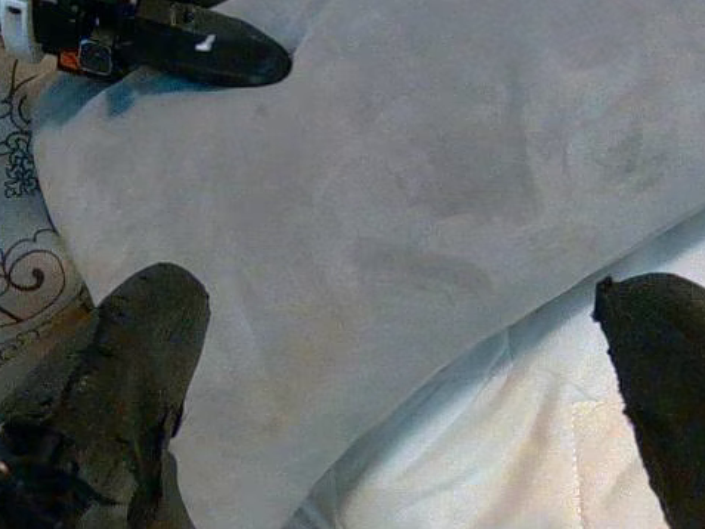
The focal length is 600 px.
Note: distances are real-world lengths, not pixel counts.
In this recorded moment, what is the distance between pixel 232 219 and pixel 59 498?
0.586 ft

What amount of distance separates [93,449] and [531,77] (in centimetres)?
21.3

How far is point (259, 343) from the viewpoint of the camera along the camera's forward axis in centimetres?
21.8

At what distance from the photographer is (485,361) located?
0.970 feet

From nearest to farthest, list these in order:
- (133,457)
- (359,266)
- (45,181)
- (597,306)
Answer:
(133,457)
(597,306)
(359,266)
(45,181)

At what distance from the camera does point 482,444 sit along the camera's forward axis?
0.281m

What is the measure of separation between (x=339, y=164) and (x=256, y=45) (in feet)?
0.212

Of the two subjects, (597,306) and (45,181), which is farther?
(45,181)

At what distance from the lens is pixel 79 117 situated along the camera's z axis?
10.44 inches

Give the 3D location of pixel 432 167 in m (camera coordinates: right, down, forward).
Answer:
(0.030, -0.036, 0.225)

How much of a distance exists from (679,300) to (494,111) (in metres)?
0.159

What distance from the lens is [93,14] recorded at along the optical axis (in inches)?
9.28

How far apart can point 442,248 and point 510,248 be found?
2.6 centimetres

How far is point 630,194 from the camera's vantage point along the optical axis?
0.760 ft

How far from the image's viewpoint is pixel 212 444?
0.723 ft

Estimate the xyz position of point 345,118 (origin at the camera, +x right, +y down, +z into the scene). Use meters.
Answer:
(-0.003, -0.057, 0.235)

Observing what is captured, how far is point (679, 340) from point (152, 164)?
0.219 metres

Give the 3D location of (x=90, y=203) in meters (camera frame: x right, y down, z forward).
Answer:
(-0.112, -0.026, 0.258)

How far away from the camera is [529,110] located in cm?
22.7

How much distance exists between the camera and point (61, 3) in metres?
0.230

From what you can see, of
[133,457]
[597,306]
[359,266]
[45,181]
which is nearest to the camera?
[133,457]

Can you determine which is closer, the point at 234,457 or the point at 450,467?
the point at 234,457

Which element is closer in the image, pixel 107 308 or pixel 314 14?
pixel 107 308
